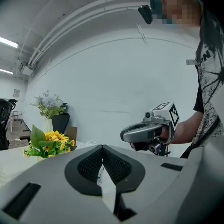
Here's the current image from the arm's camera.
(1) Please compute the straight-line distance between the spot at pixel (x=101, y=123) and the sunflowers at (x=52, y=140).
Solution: 54.1 centimetres
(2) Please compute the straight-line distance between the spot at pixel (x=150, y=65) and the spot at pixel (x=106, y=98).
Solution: 63.0 centimetres
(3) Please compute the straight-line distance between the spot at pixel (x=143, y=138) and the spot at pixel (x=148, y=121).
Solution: 8.5 centimetres
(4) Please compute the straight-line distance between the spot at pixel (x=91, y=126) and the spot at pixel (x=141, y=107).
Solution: 56.6 centimetres
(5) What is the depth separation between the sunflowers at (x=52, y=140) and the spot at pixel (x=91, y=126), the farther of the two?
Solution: 55.7 centimetres
